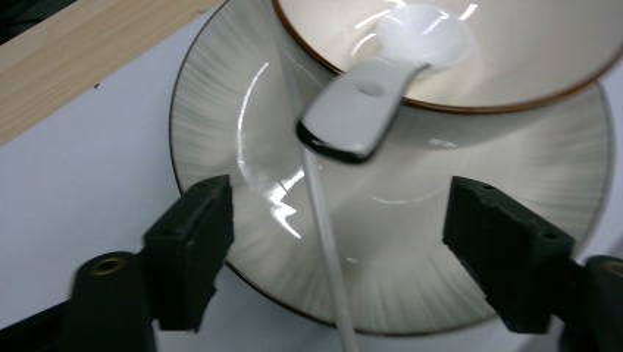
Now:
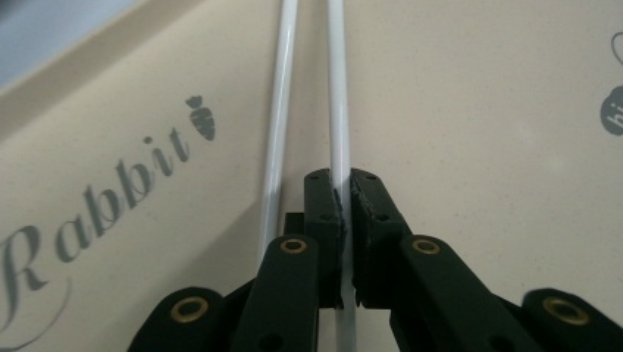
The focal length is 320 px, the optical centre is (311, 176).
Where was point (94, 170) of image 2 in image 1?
out of view
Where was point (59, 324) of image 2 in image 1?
out of view
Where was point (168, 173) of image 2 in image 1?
out of view
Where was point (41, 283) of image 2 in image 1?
out of view
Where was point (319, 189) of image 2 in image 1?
on the gripper
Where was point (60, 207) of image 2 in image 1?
out of view
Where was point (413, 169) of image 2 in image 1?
out of view
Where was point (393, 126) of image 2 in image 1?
out of view
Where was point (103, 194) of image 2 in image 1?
out of view
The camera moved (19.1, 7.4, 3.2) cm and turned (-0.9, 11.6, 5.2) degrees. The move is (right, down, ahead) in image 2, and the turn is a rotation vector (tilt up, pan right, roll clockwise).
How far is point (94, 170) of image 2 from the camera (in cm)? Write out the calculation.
Same point in image 1: out of view, so can't triangulate
Depth by eye ≈ 11.7 cm
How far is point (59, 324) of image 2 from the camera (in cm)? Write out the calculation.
Same point in image 1: out of view, so can't triangulate
Depth by eye ≈ 10.1 cm
